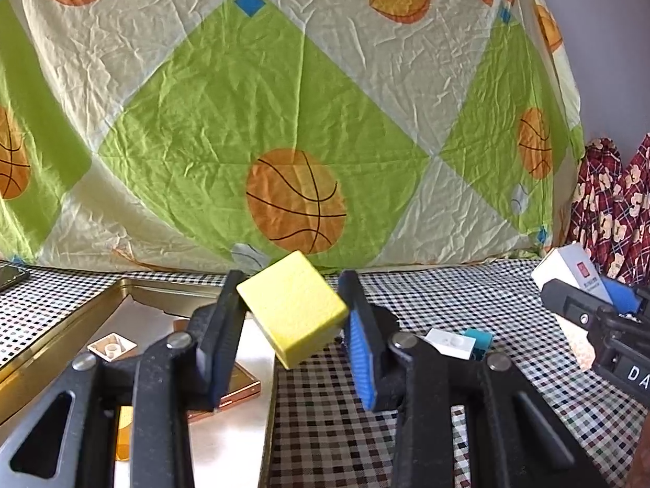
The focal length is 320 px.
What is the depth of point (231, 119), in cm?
44.0
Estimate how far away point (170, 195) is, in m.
0.448
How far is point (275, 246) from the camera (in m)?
0.480
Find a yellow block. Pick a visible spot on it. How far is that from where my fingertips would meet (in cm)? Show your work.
Where the fingertips would meet: pixel (290, 282), depth ≈ 13.1 cm
Yellow block: pixel (295, 310), depth ≈ 9.3 cm
Ahead = object depth - fingertip depth = 9.3 - 13.1 = -3.8 cm
Right of the fingertips ≈ 0.2 cm
Down from the fingertips ≈ -0.1 cm
Distance = sqrt(ahead^2 + right^2 + down^2) = sqrt((-3.8)^2 + 0.2^2 + (-0.1)^2) = 3.8 cm
